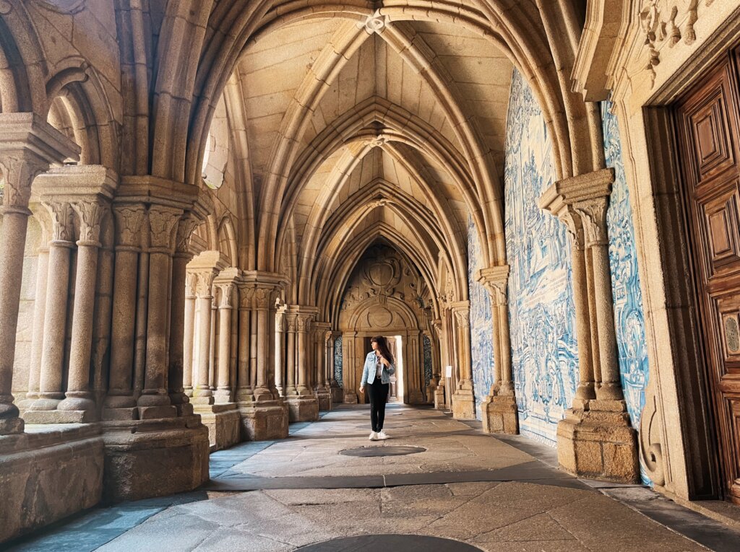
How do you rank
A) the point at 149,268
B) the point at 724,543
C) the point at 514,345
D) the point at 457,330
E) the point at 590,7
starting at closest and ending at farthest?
the point at 724,543
the point at 590,7
the point at 149,268
the point at 514,345
the point at 457,330

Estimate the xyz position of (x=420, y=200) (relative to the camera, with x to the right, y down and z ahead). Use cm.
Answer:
(129, -195, 1464)

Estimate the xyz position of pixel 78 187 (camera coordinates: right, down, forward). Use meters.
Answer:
(-2.24, -0.68, 4.38)

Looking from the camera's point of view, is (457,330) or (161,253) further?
(457,330)

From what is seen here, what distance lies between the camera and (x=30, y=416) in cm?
400

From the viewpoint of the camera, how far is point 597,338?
15.9 feet

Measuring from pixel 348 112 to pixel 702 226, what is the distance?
7237 mm

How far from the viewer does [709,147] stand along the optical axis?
10.8 feet

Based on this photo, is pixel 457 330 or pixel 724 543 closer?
pixel 724 543

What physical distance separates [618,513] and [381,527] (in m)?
1.37

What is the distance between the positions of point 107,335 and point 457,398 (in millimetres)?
8582

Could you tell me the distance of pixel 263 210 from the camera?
8.80m

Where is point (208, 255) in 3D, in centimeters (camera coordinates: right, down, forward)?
(-219, -27, 774)

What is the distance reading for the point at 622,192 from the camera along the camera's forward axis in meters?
4.46

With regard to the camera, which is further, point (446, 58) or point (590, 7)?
point (446, 58)

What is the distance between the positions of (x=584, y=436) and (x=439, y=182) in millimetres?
8546

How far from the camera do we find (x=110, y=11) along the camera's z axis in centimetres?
456

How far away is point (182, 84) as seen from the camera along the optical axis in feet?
16.3

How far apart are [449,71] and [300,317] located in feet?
25.6

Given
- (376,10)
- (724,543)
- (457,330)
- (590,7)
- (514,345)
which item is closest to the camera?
(724,543)

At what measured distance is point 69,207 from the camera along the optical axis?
4422 mm

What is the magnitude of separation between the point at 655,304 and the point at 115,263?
3978 mm

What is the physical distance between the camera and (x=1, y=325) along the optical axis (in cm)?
332
